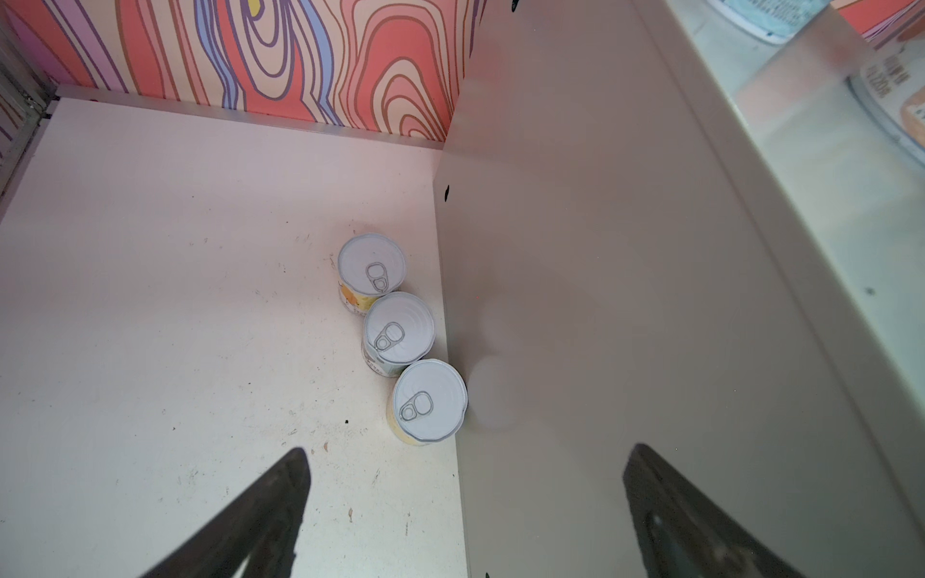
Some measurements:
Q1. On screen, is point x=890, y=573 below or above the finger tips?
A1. below

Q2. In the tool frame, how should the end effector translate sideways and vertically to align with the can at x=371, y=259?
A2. 10.2 centimetres left and 5.2 centimetres down

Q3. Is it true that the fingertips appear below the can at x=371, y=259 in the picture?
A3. yes

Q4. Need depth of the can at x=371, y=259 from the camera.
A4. 36.2 centimetres

